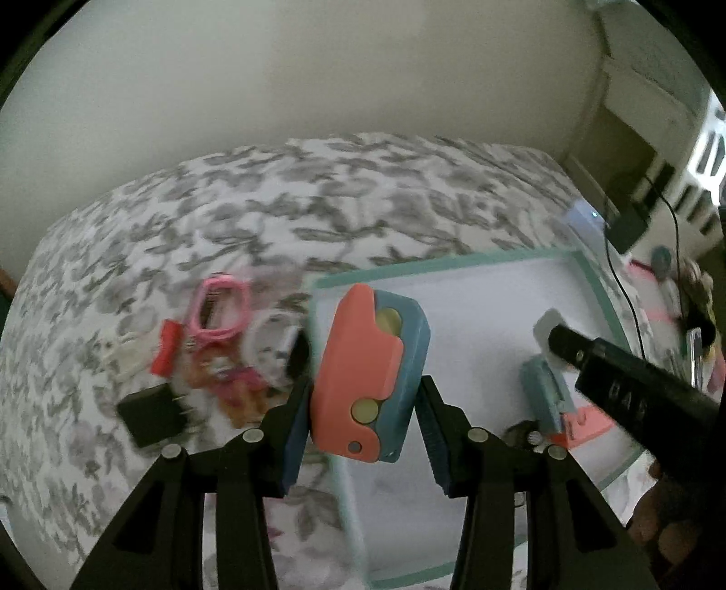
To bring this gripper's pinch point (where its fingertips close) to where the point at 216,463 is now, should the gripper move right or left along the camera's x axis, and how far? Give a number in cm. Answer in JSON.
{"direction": "left", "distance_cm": 4.3}

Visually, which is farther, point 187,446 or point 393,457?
point 187,446

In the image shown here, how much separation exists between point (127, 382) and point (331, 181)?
0.33m

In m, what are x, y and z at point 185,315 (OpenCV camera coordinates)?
(-0.173, 0.003, 0.236)

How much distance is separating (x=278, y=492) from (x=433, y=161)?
408 millimetres

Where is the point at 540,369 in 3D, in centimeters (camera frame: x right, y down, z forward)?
(14.4, 4.6, 18.8)

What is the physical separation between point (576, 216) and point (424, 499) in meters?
0.39

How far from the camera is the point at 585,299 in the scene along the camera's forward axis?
0.786ft

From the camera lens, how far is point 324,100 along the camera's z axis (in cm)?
36.4

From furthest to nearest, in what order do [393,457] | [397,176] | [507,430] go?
[397,176]
[507,430]
[393,457]

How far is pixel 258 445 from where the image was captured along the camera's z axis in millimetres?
72

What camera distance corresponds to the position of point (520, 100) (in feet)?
1.15

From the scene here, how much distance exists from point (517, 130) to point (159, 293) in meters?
0.65

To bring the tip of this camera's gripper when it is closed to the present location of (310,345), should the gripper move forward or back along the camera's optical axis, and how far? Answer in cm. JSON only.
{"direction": "forward", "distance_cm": 7.1}

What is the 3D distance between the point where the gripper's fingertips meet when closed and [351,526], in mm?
102

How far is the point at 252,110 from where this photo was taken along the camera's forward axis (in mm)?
356

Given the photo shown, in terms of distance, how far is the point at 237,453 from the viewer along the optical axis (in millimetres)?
67

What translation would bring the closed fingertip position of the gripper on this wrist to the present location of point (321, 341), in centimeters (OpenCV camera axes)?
(-3.0, -1.3, 7.1)

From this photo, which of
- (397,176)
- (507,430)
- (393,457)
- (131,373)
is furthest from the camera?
(397,176)

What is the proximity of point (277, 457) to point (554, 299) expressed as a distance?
286 millimetres

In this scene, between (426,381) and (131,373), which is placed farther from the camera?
(131,373)

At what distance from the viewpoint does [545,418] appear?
0.17 metres

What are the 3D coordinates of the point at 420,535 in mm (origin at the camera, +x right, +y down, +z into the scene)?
(42, 161, 150)

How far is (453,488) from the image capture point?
0.209 feet

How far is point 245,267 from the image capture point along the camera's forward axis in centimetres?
25.9

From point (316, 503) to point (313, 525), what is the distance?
0.74 inches

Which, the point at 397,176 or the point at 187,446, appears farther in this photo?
the point at 397,176
